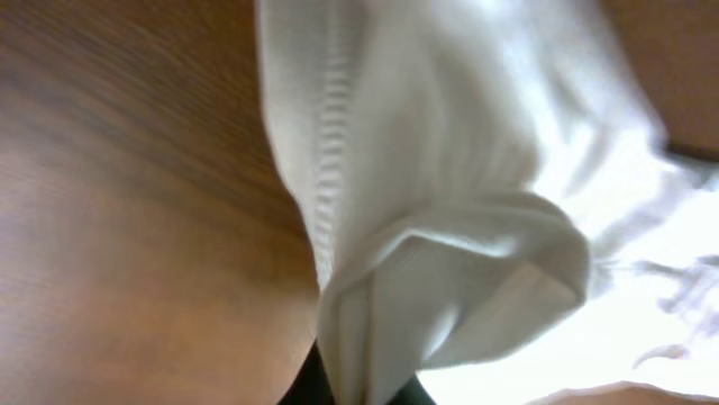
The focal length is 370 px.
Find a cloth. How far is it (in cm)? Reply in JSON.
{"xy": [465, 127], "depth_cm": 14.3}
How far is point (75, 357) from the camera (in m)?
0.16
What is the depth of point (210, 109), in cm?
12.5
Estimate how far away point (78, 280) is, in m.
0.15
